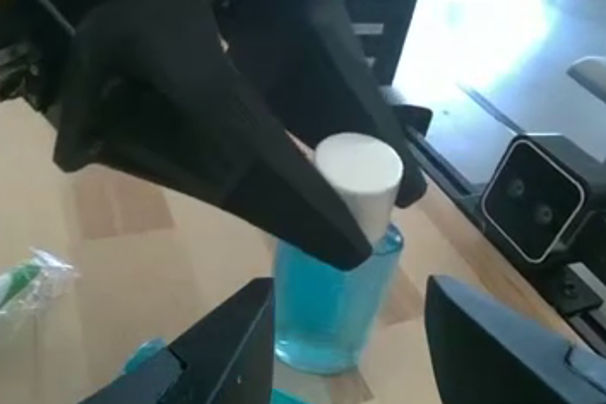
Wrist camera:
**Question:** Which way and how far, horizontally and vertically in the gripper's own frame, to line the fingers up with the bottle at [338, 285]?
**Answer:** Left by 0.1 in, down by 0.9 in.

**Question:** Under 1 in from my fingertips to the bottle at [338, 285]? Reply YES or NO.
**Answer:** NO.

